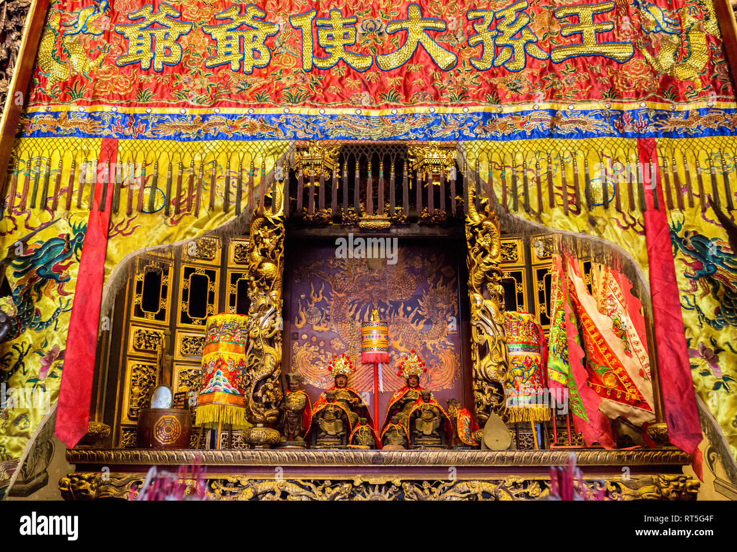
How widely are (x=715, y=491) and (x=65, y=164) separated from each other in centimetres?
511

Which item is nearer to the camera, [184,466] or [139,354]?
[184,466]

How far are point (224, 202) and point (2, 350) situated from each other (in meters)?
1.88

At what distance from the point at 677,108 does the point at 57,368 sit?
4.93 metres

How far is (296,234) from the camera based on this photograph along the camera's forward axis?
20.3 ft

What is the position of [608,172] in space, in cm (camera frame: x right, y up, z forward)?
(177, 76, 503)

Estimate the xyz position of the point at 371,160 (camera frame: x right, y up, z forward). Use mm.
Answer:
(24, 945, 5598)

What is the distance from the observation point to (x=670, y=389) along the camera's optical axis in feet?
15.4

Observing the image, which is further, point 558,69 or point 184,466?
point 558,69

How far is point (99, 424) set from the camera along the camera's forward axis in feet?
16.7

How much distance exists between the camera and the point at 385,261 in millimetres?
6356

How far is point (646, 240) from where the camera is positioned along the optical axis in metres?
4.96

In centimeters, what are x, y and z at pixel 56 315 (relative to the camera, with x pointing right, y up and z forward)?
(-225, -29, 492)

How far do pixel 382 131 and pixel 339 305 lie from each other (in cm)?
172

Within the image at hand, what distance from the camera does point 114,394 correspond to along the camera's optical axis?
544 cm

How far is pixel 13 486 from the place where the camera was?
4.58 meters

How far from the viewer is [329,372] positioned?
5968mm

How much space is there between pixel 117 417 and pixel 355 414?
1.88 meters

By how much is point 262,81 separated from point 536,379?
311cm

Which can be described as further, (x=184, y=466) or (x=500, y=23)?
(x=500, y=23)

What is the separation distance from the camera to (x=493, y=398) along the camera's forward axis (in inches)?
195
